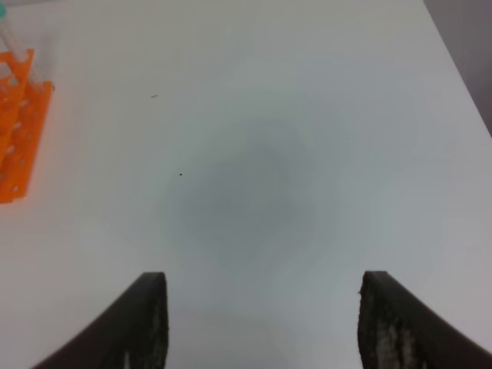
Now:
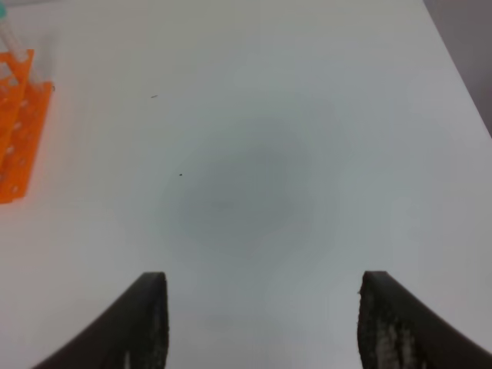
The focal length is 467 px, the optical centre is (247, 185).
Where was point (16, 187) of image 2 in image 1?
[16, 187]
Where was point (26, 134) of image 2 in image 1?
[26, 133]
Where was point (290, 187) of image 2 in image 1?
[290, 188]
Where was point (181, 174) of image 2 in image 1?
[181, 174]
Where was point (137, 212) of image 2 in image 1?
[137, 212]
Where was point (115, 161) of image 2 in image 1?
[115, 160]
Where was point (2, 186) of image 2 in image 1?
[2, 186]
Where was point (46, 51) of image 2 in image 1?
[46, 51]
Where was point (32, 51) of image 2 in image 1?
[32, 50]
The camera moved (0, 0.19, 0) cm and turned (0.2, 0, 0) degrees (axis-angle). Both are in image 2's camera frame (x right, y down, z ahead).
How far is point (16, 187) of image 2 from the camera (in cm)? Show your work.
Match in image 1: (16, 187)
Lens distortion: small
Without the rotation = (16, 187) rotated by (-0.2, 0, 0) degrees = (16, 189)
Parallax in y = 189 - 187 = 2 px, too small to triangulate
Estimated depth ≈ 47.2 cm
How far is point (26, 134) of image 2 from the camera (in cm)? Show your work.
Match in image 1: (26, 133)
Lens distortion: small
Without the rotation = (26, 133) rotated by (-0.2, 0, 0) degrees = (26, 135)
Parallax in y = 135 - 134 = 1 px, too small to triangulate
Estimated depth ≈ 50.3 cm
